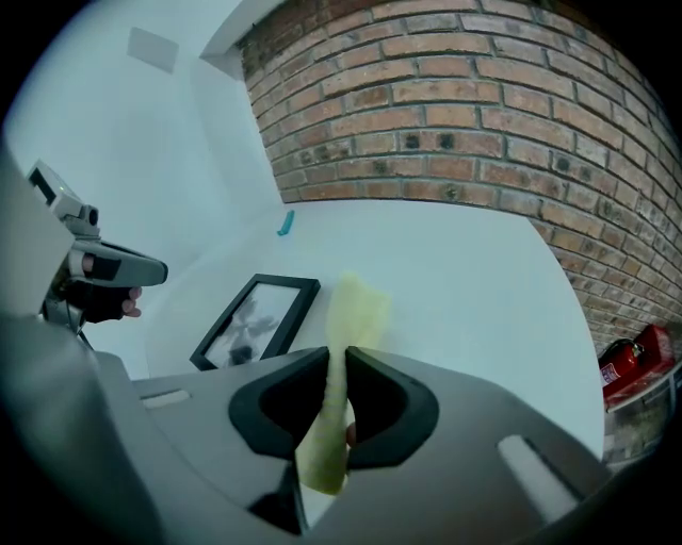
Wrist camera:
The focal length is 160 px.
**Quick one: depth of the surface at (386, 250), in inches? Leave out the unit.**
9.3

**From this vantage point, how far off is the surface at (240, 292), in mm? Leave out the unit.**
210

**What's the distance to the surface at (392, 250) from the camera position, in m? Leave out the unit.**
0.235

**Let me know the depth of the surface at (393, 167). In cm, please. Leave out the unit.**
35.3

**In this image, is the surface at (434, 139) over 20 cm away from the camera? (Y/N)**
Y

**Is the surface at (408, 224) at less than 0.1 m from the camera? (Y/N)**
N

